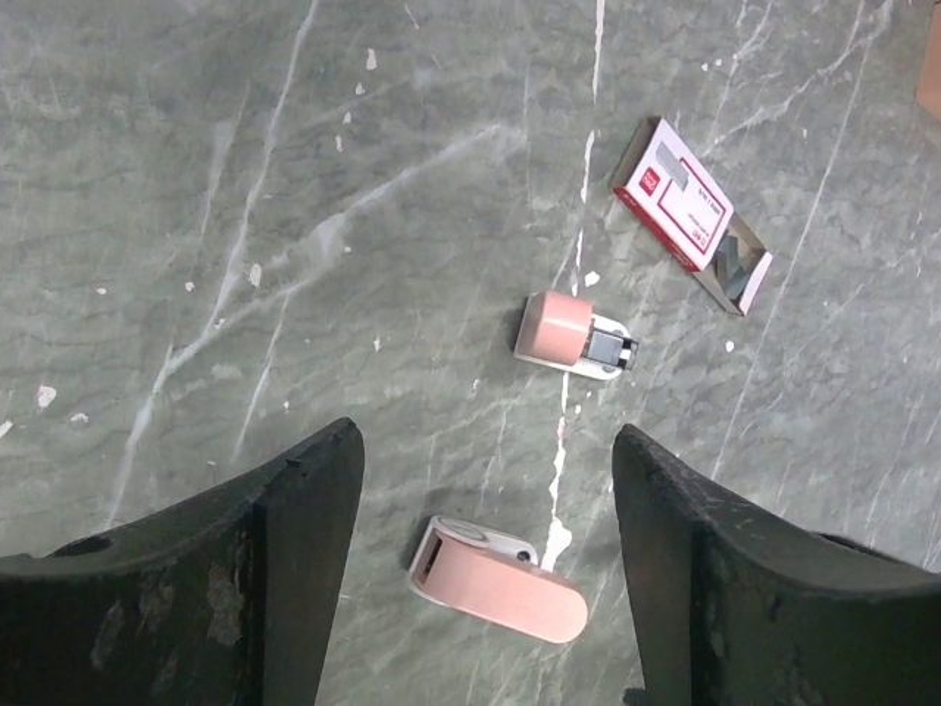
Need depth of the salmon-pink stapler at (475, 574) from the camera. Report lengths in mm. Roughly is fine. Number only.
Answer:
235
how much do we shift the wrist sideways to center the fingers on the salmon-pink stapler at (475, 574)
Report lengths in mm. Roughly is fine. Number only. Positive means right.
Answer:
-7
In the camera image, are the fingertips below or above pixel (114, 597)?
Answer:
above
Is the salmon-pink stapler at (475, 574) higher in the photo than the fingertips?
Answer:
no
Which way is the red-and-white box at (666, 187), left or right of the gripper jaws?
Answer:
right
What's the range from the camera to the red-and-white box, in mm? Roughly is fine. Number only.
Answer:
286
